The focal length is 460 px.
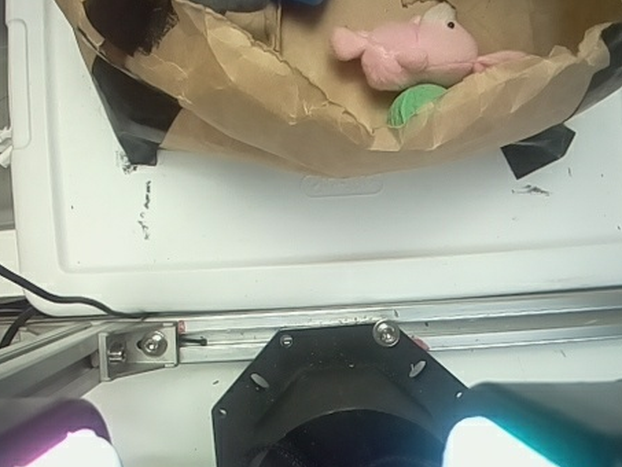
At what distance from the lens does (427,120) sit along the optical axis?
7.61 inches

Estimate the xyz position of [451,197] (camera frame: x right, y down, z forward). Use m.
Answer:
(0.088, -0.023, 0.293)

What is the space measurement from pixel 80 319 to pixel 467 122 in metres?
0.271

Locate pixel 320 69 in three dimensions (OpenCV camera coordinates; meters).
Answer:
(0.006, -0.100, 0.282)

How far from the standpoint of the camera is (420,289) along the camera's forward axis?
0.946ft

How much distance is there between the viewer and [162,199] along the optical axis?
0.298 m

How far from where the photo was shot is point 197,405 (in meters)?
0.294

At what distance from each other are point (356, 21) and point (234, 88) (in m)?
0.149

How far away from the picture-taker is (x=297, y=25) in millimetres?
283

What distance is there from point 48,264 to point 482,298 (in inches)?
11.39

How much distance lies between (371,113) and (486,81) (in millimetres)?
102

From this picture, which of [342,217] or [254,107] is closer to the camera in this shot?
[254,107]

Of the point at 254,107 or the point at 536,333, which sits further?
the point at 536,333

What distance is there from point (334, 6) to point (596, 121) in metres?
0.180

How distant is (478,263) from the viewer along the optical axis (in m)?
0.289

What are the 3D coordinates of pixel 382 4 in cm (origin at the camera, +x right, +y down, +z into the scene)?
(4.4, -14.1, 28.8)

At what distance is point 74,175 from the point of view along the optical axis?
29.9cm

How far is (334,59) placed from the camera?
0.928 ft

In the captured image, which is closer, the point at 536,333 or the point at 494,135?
the point at 494,135

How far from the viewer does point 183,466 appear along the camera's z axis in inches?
11.41

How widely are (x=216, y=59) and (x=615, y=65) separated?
0.503 ft
